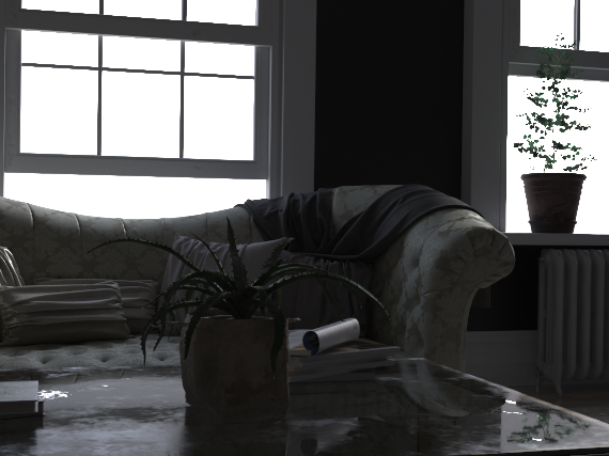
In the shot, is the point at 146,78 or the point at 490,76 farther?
the point at 490,76

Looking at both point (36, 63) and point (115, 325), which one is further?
point (36, 63)

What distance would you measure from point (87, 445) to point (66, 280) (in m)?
2.64

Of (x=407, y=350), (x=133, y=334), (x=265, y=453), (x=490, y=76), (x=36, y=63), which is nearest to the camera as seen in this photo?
(x=265, y=453)

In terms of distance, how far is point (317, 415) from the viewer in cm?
186

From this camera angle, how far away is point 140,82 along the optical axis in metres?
5.00

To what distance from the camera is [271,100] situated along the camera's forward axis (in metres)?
5.11

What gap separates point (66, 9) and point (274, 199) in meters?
1.45

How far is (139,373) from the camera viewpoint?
7.73 ft

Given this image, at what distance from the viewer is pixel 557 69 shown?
5.62 m

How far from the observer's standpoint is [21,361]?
3366mm

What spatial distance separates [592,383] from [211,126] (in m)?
2.76

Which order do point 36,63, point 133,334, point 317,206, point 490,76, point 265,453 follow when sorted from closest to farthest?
point 265,453, point 133,334, point 317,206, point 36,63, point 490,76

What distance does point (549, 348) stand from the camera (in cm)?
538

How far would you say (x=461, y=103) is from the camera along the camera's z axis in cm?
552

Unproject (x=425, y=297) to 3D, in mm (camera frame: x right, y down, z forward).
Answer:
(480, 275, 3740)

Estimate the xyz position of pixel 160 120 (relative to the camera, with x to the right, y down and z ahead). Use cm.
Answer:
(-76, -57, 503)

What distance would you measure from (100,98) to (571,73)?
2.76m

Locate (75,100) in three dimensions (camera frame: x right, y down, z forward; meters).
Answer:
(-1.18, -0.66, 4.91)

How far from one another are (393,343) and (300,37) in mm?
1906

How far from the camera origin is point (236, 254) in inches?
73.4

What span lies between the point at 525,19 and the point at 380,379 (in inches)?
148

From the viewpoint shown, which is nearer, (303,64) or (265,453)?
(265,453)
